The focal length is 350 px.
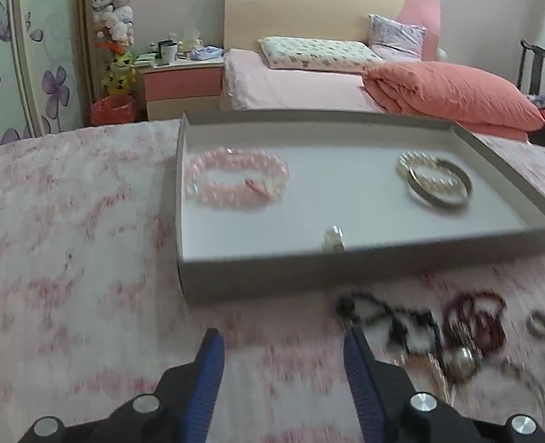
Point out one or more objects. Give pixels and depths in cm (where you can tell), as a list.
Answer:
- nightstand (182, 88): 179.2 cm
- pink-patterned cloth (32, 309): 17.4 cm
- metal bangle (436, 179)
- silver ring (539, 323)
- grey tray (366, 269): 19.8 cm
- small ring (333, 238)

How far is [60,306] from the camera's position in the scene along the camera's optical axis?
0.583ft

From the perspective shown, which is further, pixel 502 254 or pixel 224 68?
pixel 224 68

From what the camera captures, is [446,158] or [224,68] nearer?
[446,158]

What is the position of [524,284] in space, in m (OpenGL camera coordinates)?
(0.195, -0.045, -0.215)

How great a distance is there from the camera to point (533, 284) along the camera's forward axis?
0.22 meters

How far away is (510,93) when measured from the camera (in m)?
1.14

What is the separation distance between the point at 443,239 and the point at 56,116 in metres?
1.82

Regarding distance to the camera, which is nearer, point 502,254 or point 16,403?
point 16,403

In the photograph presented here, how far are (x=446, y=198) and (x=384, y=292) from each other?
0.14m

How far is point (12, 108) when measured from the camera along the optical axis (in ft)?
3.43

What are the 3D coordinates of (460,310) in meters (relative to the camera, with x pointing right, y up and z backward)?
(0.120, -0.054, -0.193)

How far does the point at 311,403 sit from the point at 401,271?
10.4cm

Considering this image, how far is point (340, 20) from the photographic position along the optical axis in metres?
1.93

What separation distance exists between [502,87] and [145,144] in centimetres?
145.8

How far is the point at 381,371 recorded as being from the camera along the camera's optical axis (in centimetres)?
8.6

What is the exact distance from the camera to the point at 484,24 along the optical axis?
206.4 centimetres

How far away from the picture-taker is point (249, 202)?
0.26 m
